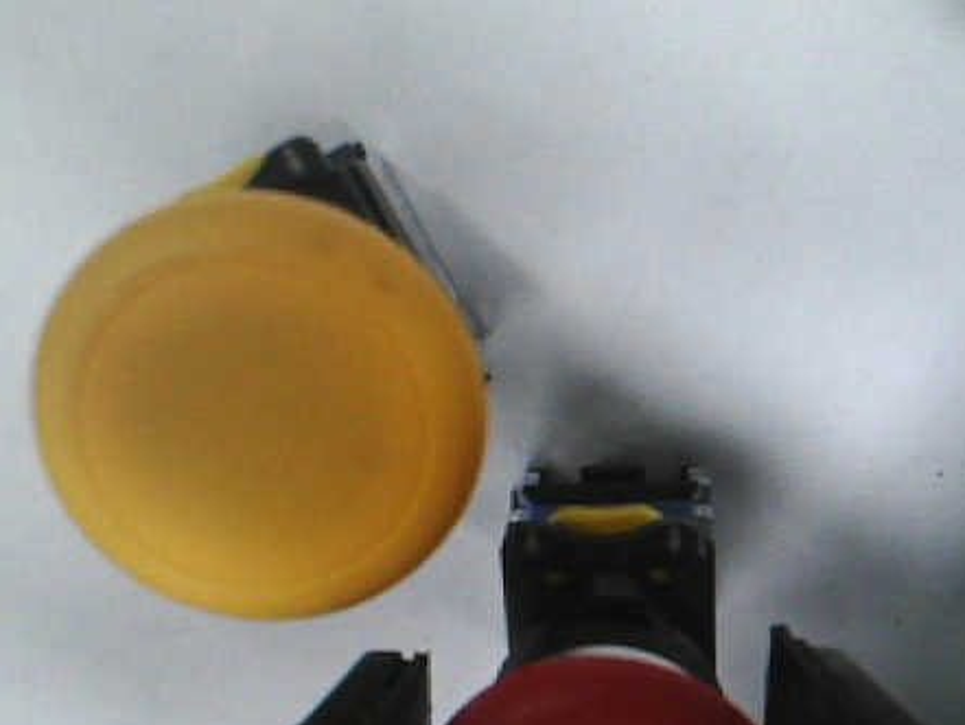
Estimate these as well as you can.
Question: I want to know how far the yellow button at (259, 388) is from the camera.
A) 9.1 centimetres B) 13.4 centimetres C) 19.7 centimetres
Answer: A

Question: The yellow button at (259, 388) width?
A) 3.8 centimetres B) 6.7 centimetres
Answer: A

